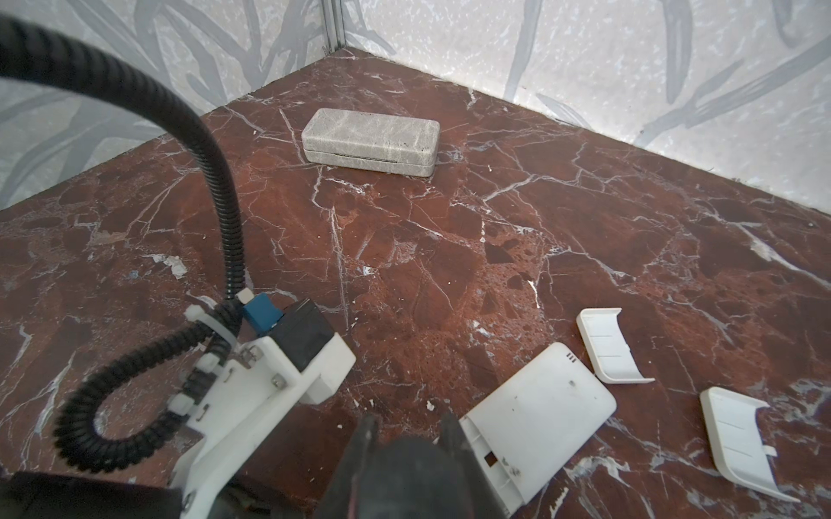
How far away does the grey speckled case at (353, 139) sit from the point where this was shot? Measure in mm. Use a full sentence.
The grey speckled case at (353, 139) sits 338 millimeters from the camera.
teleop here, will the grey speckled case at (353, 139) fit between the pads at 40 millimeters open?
no
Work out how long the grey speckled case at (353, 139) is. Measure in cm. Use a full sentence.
Lengthwise, the grey speckled case at (353, 139) comes in at around 16.0 centimeters.
